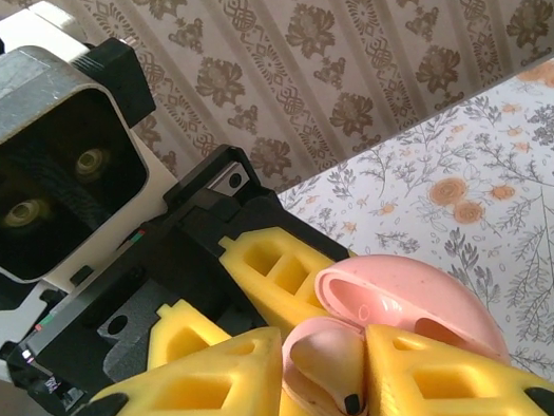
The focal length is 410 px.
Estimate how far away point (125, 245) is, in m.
0.135
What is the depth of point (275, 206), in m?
0.138
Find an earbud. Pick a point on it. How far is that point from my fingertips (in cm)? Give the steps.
Where the fingertips would meet: pixel (323, 345), depth ≈ 9.3 cm
Earbud: pixel (328, 357), depth ≈ 9.0 cm
Forward = object depth − fingertip depth = 9.0 − 9.3 = -0.3 cm
Right of the fingertips ≈ 0.1 cm
Down from the fingertips ≈ 0.1 cm
Distance = √(forward² + right² + down²) = √((-0.3)² + 0.1² + 0.1²) = 0.3 cm
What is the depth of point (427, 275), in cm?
9.3
